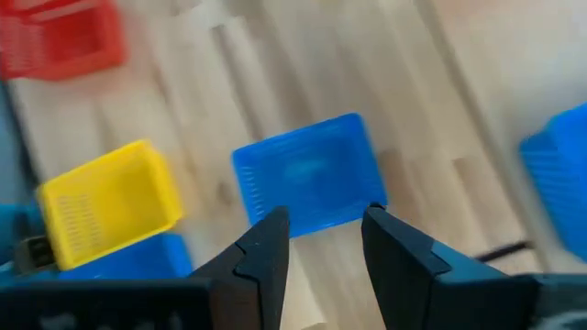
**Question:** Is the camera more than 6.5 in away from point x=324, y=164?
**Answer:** yes

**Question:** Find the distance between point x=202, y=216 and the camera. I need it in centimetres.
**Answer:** 40 cm

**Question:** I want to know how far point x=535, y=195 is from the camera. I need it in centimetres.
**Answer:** 36 cm

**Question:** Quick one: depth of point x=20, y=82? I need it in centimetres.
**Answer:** 44 cm

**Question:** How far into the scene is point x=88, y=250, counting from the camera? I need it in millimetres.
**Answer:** 392 mm

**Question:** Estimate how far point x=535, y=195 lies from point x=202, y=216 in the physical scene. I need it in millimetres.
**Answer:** 422 mm

